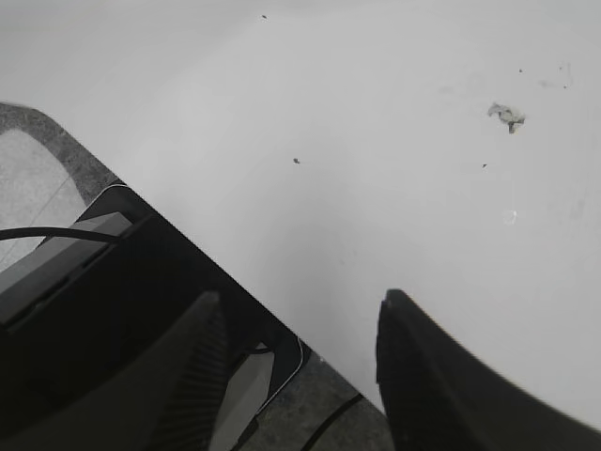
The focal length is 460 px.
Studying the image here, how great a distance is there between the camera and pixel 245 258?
0.313m

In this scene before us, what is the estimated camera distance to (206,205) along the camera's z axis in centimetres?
31.3

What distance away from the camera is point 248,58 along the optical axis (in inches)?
12.16

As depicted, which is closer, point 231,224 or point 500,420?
point 500,420

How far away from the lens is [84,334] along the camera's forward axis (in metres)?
0.553

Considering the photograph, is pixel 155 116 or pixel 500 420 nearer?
pixel 500 420

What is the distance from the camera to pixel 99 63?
1.025 feet

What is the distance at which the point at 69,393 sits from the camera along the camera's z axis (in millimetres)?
473

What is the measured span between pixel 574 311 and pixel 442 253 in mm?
94

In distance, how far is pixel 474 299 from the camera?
309mm

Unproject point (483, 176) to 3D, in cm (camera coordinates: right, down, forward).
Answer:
(12.0, -2.1, 30.7)

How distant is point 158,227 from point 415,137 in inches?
23.68

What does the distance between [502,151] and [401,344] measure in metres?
0.249

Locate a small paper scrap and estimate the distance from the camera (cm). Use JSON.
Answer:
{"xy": [507, 116], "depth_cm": 30.6}

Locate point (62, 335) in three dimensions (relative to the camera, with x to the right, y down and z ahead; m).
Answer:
(-0.276, 0.147, 0.534)

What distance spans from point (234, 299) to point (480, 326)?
55.0cm

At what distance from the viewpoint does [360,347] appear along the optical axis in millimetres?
312
